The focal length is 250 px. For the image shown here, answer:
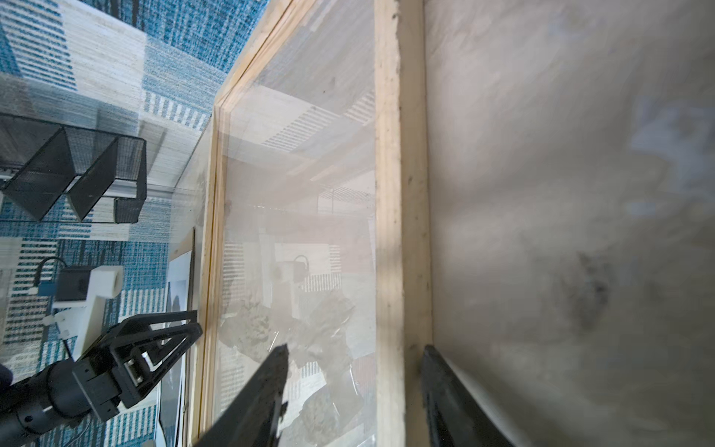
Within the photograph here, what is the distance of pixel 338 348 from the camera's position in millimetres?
148

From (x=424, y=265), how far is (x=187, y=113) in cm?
58.3

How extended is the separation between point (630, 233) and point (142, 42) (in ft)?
1.760

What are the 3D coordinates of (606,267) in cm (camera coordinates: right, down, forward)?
(7.0, 1.2, 6.9)

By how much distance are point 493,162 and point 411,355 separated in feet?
0.250

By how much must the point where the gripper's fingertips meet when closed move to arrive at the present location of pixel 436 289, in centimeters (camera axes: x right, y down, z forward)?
(3.6, -2.3, 1.2)

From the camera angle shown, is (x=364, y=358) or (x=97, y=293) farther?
(x=97, y=293)

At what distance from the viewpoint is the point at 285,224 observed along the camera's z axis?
0.209 metres

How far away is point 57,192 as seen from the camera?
60.5 cm

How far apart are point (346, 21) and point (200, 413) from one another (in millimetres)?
438

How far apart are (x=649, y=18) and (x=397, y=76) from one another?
0.247 feet

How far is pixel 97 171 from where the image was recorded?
1.631 feet

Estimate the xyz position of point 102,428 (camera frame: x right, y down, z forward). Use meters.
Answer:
(-0.688, 0.533, 0.685)

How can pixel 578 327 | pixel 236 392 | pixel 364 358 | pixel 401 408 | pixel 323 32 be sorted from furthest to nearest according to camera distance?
pixel 236 392
pixel 323 32
pixel 364 358
pixel 401 408
pixel 578 327

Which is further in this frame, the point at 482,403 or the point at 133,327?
the point at 133,327

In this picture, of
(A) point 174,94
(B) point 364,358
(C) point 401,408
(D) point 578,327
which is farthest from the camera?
(A) point 174,94

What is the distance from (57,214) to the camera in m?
0.699

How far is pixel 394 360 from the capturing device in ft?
0.327

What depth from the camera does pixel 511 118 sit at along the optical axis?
0.090m

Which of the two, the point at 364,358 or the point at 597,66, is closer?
the point at 597,66

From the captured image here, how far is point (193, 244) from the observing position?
47.7 centimetres

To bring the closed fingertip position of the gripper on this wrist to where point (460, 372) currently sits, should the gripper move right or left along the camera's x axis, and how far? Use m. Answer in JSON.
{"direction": "right", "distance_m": 0.042}

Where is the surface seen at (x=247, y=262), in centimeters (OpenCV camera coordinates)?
(-11.3, 4.2, 26.7)

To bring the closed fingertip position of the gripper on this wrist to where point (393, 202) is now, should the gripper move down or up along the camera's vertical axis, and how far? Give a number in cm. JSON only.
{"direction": "up", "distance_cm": 5.8}

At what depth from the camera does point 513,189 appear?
0.088 meters

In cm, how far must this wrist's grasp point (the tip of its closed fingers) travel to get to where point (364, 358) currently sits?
4.2

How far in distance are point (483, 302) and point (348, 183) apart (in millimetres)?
93
